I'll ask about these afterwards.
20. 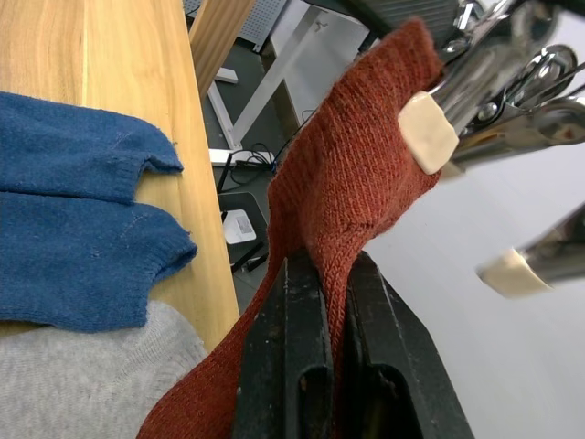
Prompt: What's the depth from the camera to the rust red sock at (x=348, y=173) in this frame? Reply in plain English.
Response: Close to 7.8 centimeters.

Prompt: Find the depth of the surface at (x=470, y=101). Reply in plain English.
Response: Somewhere near 9.1 centimeters.

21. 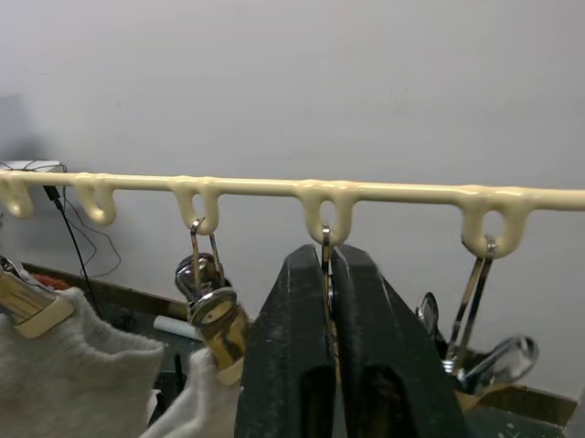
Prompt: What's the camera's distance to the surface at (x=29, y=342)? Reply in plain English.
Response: I'd say 15.4 centimeters.

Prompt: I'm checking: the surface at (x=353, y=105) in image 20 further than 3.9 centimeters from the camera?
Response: yep

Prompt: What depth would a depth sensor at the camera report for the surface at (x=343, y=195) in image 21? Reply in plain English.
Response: About 11.5 centimeters from the camera.

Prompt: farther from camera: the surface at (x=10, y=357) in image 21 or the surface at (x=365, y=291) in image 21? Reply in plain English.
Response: The surface at (x=10, y=357) in image 21, it's more distant.

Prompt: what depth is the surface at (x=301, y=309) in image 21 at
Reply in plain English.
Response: The surface at (x=301, y=309) in image 21 sits about 7.0 centimeters away.

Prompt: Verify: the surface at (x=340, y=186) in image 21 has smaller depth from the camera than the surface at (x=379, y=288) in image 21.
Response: nope

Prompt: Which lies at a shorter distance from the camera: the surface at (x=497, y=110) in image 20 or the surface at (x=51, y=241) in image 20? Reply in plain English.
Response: Should be the surface at (x=497, y=110) in image 20.

